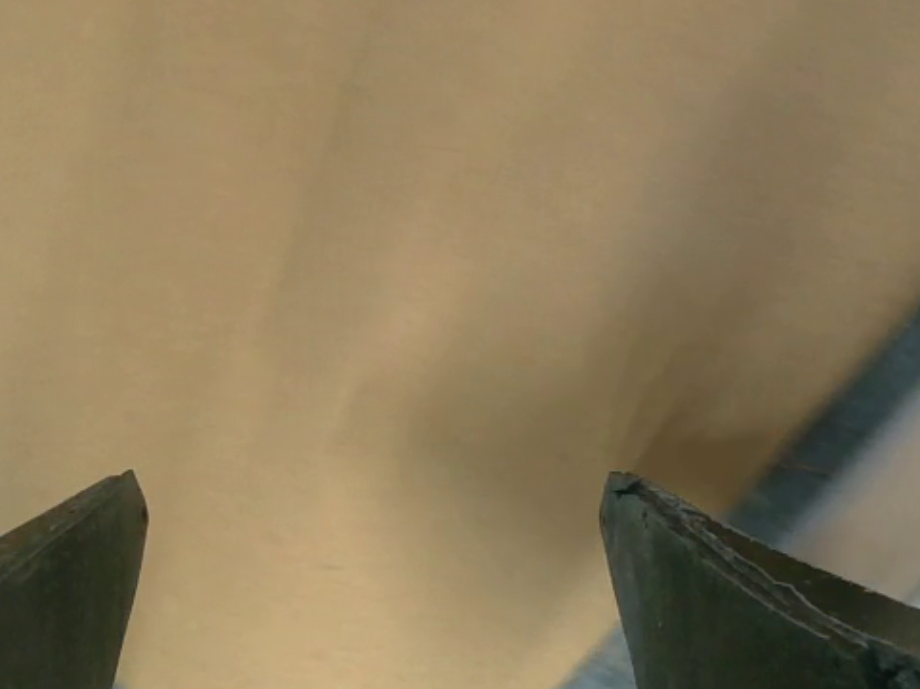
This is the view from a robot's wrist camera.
Q: Depth estimate for the hardboard at (375, 233), please. A rough figure will do.
A: 0.18 meters.
